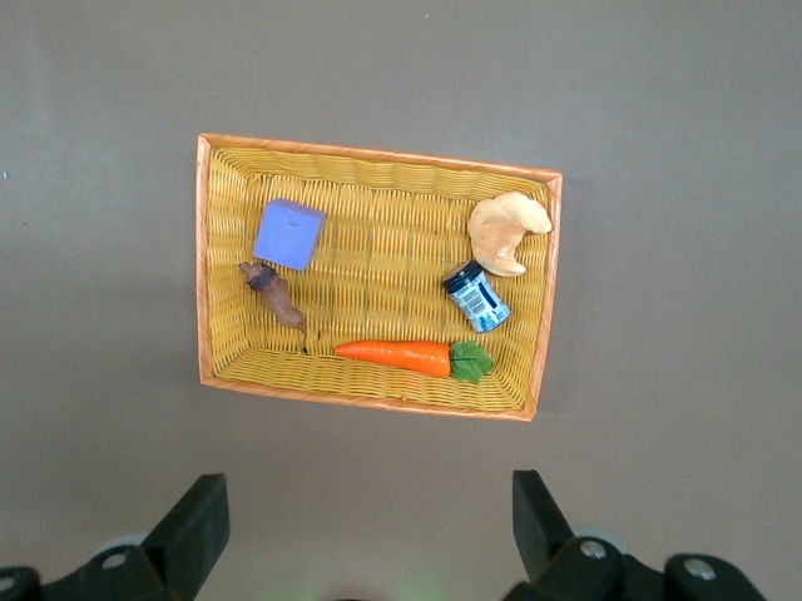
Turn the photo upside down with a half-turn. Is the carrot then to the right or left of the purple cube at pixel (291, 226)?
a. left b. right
a
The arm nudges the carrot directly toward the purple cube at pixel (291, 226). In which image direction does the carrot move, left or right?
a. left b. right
a
